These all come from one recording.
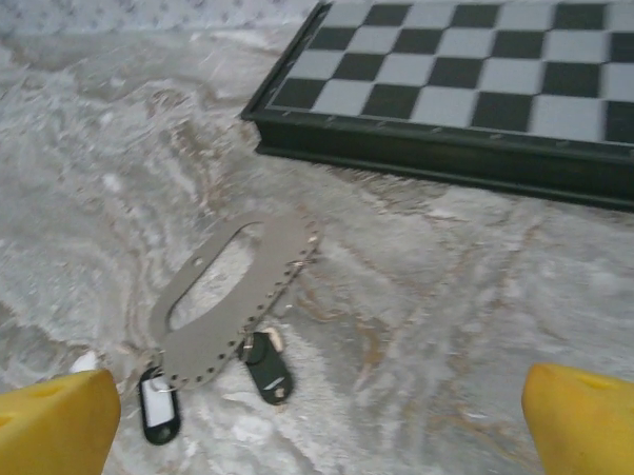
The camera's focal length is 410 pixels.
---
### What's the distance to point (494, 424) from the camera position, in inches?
Approximately 8.5 inches.

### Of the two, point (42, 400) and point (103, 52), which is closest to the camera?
Should be point (42, 400).

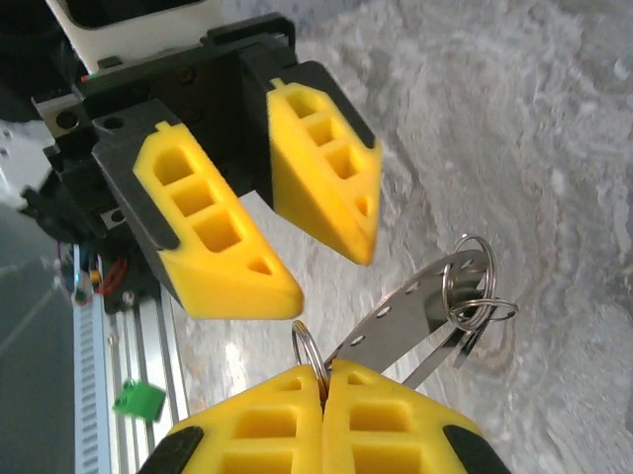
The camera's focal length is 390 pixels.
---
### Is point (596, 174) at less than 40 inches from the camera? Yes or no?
yes

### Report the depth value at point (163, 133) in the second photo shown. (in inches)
It's roughly 4.4 inches from the lens.

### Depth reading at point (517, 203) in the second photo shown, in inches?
It's about 16.0 inches away.

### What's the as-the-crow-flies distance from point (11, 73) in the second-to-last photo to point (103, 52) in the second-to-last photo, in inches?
5.7 inches

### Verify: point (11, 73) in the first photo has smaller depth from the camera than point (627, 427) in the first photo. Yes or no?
no

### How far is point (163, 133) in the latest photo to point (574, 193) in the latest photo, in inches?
I get 16.7 inches.

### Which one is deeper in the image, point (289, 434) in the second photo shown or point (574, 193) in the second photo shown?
I'd go with point (574, 193) in the second photo shown.

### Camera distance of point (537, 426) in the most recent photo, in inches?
The depth is 12.3 inches.

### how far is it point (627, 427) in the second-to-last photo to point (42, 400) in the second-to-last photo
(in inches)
About 4.0 inches, straight-line.

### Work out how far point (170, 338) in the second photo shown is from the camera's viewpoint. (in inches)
Estimated at 17.0 inches.

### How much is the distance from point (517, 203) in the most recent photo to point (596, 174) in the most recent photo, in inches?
That's roughly 3.4 inches.

